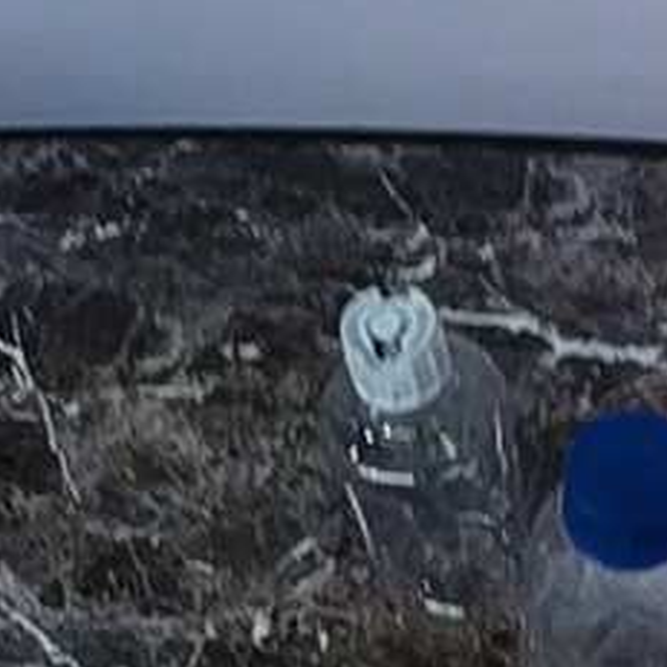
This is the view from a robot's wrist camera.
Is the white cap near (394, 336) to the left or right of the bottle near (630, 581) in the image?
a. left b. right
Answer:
a. left
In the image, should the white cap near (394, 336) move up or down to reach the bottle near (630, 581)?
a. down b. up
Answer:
a. down
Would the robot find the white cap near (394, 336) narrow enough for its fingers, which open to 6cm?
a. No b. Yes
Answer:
b. Yes
